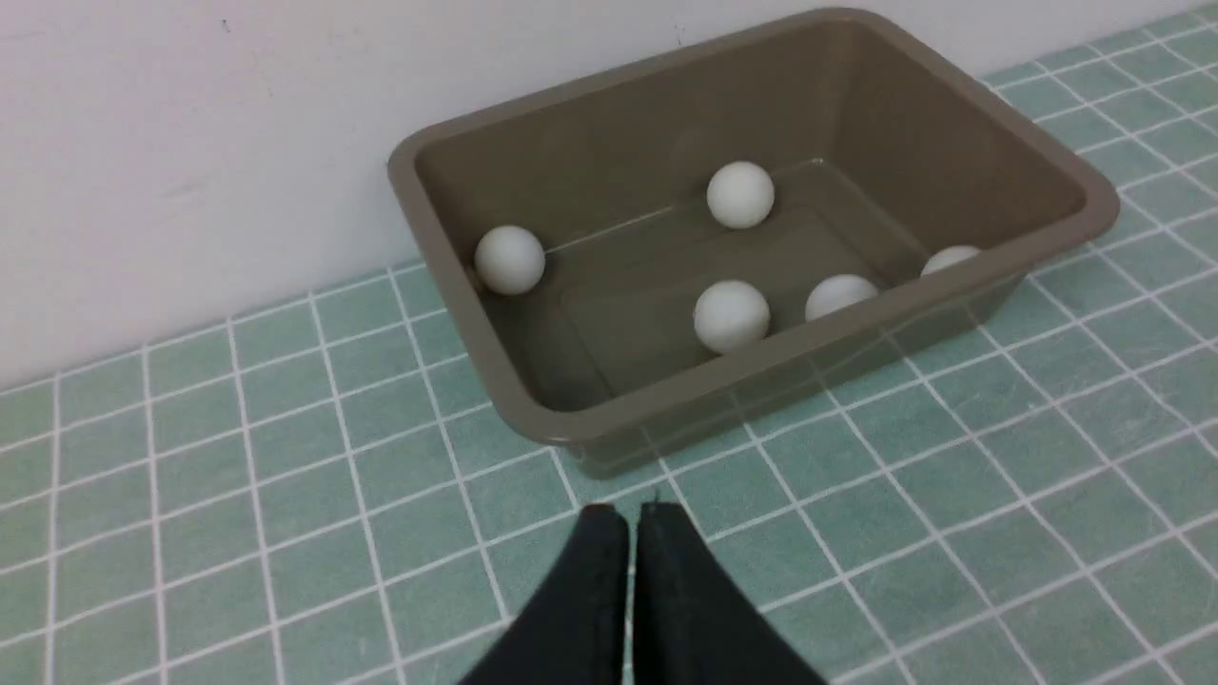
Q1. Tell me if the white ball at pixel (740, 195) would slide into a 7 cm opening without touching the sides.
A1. Yes

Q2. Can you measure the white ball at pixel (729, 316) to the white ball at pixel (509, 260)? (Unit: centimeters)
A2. Somewhere around 12.3 cm.

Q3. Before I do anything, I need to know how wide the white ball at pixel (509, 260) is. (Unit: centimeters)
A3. 3.7 cm, roughly.

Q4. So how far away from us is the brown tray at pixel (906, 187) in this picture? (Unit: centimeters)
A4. The depth is 50.3 cm.

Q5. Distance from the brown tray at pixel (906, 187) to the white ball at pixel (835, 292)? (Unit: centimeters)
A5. About 11.7 cm.

